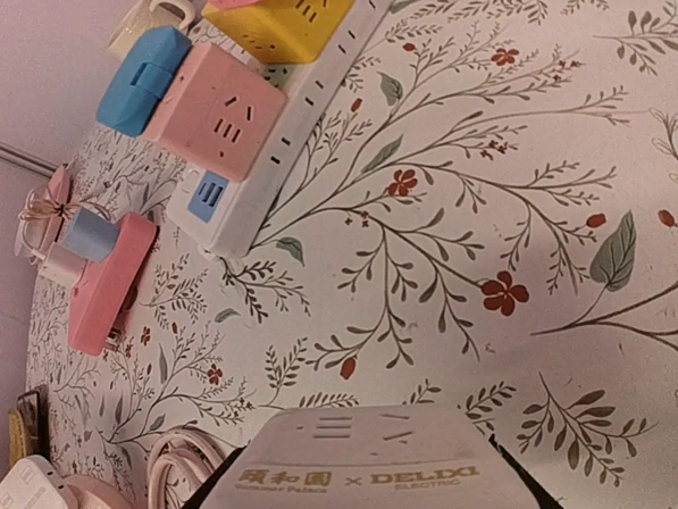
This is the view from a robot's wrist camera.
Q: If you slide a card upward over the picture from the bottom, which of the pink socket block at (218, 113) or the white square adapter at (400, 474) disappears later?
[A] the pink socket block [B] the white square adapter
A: [A]
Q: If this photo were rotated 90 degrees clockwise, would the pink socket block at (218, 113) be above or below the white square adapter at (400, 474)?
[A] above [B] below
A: [A]
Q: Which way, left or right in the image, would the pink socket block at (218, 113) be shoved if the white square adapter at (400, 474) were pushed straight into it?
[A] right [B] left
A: [B]
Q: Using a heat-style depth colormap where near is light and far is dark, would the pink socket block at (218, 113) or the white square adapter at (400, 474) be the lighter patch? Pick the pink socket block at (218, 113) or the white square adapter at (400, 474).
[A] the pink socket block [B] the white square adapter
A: [B]
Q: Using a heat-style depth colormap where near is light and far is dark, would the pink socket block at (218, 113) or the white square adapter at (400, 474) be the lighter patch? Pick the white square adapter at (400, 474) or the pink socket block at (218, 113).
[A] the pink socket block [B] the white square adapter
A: [B]
